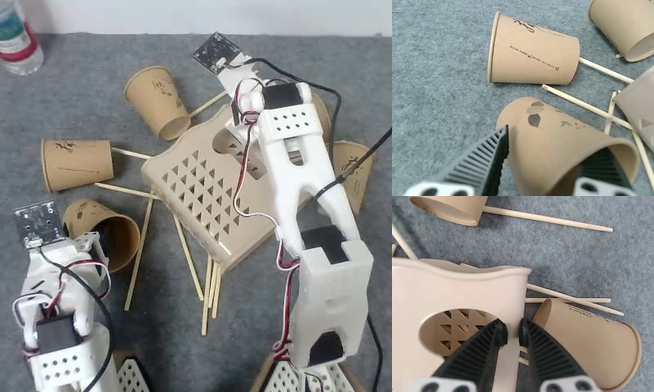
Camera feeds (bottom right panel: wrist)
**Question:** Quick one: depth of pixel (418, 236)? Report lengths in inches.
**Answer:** 7.1 in.

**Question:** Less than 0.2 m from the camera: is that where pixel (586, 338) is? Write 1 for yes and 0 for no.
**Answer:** 1

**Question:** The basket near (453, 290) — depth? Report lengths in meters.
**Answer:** 0.113 m.

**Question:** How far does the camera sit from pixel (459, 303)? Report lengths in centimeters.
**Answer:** 11.6 cm.

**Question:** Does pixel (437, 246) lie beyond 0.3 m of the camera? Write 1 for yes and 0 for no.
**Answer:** 0

